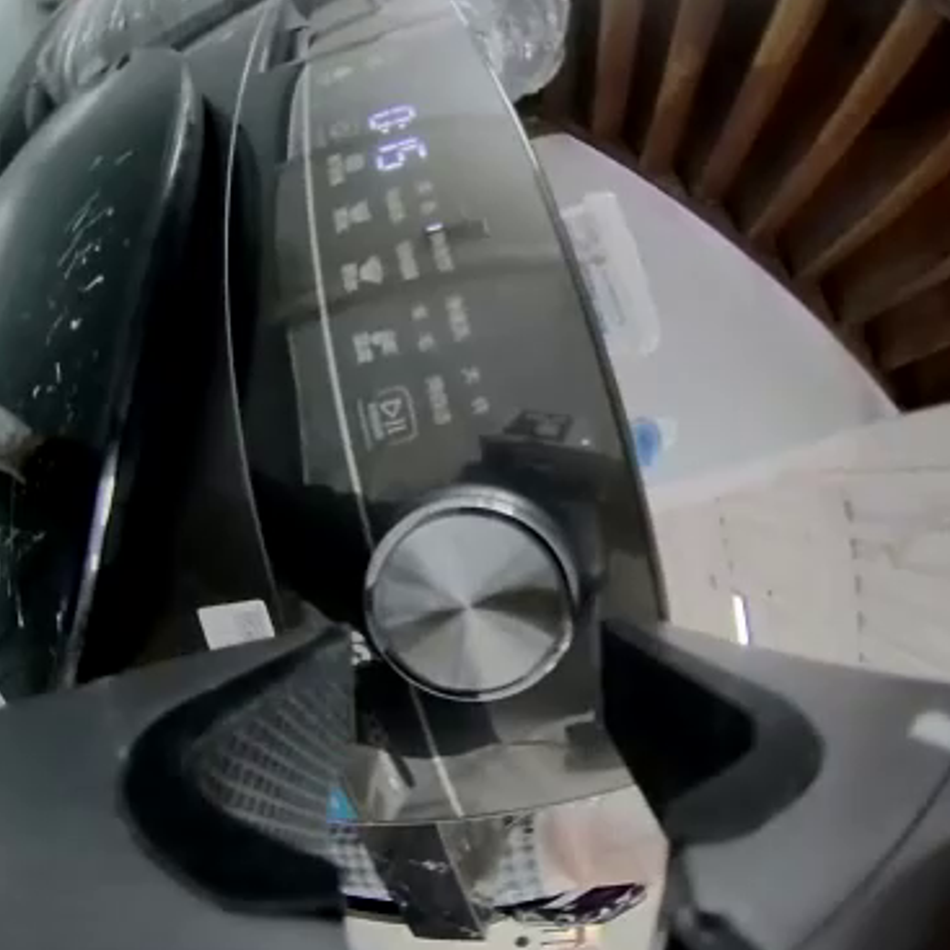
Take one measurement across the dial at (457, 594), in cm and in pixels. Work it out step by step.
Actual size ≈ 6.4 cm
Opposite edges: (366, 594), (581, 594)
Size in pixels = 581 - 366 = 215 px
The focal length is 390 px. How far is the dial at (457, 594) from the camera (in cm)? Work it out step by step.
Distance from the camera = focal length × actual size / size in pixels = 390 × 6.4 / 215 = 11.6 cm
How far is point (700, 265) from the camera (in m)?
1.453
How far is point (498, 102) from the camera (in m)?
0.141
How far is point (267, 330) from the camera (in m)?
0.136
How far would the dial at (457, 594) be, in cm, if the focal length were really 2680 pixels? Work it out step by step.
Distance from the camera = focal length × actual size / size in pixels = 2680 × 6.4 / 215 = 79.8 cm
